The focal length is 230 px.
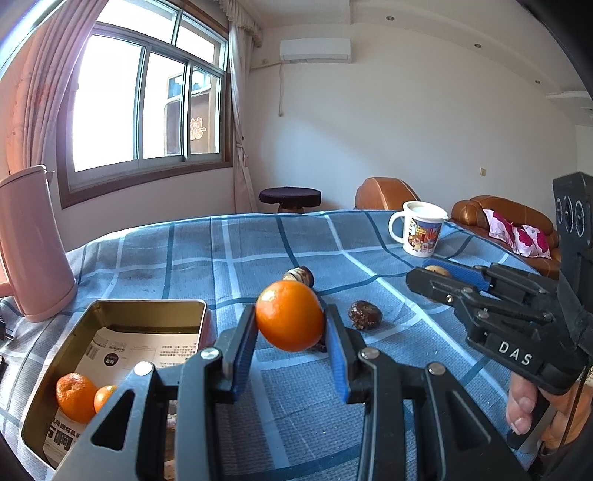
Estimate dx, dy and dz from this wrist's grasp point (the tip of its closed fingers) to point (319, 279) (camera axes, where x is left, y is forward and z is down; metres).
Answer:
(-0.045, 0.208, 0.006)

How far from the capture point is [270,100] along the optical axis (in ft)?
7.092

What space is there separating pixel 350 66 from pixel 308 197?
164.5 centimetres

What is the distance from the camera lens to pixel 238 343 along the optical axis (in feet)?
0.281

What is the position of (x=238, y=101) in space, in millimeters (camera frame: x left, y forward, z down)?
(523, 1893, -1547)

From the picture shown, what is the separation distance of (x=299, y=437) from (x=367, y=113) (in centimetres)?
264.2

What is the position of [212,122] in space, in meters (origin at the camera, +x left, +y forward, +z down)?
(0.789, 1.929, -1.332)

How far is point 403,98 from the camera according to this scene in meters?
1.836

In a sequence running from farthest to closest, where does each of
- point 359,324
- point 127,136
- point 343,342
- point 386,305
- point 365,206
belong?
point 365,206, point 127,136, point 386,305, point 359,324, point 343,342

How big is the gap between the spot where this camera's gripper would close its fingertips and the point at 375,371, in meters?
0.070

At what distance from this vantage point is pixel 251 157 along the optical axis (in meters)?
2.481

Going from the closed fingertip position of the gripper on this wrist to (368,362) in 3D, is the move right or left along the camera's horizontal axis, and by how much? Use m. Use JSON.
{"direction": "right", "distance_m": 0.029}

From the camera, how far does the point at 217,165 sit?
1.971 m

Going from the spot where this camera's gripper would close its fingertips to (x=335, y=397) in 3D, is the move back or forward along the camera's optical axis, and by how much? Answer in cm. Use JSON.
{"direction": "forward", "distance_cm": 2.8}

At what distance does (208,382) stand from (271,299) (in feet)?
0.169

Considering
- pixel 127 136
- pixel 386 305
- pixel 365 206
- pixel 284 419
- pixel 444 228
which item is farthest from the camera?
pixel 365 206

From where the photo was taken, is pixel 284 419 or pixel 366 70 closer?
pixel 284 419

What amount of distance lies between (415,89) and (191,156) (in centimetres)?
245.3

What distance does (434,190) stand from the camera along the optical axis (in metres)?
2.166

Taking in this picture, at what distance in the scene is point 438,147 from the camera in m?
1.954

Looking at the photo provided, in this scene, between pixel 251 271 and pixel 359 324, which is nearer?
pixel 359 324

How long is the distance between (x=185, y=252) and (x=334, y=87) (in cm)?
251.4

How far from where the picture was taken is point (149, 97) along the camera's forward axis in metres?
1.067

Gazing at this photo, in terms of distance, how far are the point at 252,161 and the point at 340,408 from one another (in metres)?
2.681

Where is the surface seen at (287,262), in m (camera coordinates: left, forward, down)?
(0.003, 0.370, 0.016)

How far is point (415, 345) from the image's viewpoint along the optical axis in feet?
0.678
